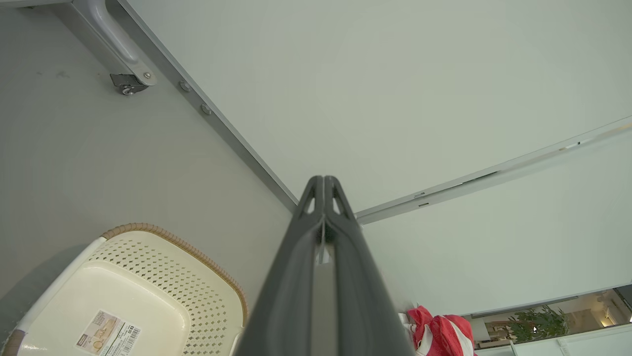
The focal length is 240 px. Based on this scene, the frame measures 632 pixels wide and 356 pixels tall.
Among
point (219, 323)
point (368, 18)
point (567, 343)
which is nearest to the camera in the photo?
point (219, 323)

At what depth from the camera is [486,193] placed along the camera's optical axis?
31.35 inches

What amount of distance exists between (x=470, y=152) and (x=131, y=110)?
0.91 meters

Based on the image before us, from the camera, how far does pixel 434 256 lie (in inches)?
40.07

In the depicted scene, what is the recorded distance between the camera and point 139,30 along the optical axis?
0.58 meters

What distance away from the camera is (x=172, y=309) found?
44.5cm

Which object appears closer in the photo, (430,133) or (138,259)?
(138,259)

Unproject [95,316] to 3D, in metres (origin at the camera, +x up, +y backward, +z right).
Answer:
(-0.228, -0.356, -0.346)

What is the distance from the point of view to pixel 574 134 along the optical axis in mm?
643

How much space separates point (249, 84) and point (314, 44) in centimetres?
19.9

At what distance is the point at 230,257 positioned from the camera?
2.060 feet

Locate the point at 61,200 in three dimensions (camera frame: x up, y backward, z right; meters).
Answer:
(-0.049, -0.380, -0.423)

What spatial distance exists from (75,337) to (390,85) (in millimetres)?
767

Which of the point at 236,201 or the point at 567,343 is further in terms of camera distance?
the point at 567,343

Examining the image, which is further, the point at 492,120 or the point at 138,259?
the point at 492,120

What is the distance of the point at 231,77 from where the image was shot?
0.63 meters

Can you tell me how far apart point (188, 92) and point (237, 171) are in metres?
0.28

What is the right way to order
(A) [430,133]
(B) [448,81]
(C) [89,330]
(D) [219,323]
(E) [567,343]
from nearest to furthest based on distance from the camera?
(C) [89,330], (D) [219,323], (B) [448,81], (A) [430,133], (E) [567,343]

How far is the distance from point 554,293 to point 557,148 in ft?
3.07

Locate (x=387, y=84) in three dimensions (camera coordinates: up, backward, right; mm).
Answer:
(218, -613, 180)

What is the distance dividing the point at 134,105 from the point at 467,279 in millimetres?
1410

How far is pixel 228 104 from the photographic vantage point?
68.0 cm

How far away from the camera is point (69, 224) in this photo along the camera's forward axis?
37.8 cm
